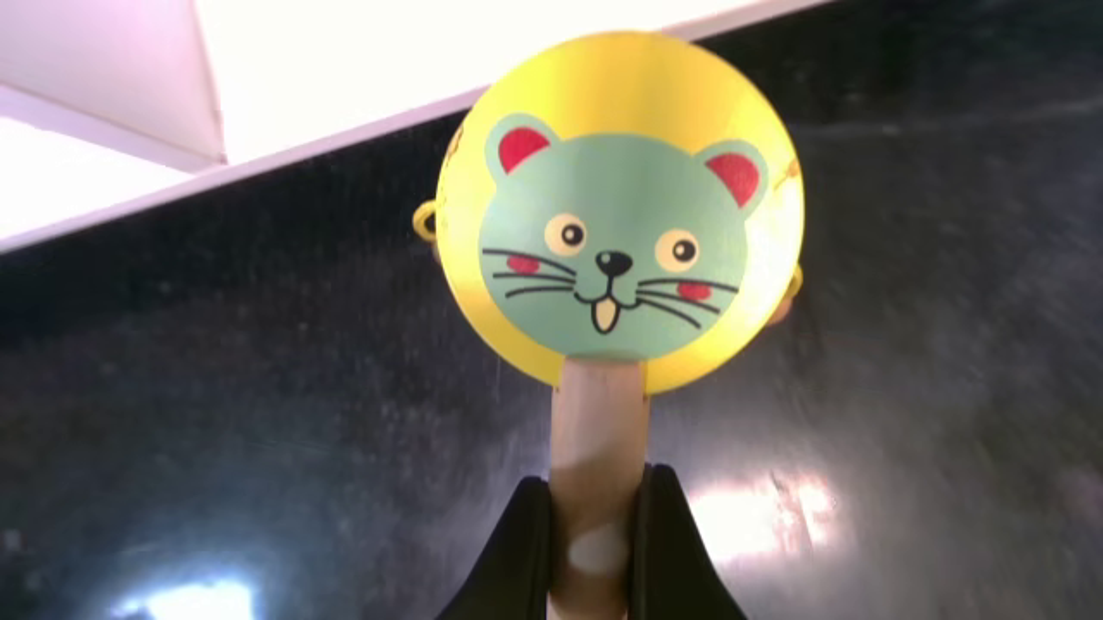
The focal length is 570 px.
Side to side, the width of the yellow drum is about 5.1 cm.
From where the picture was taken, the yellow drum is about 7.7 cm away.
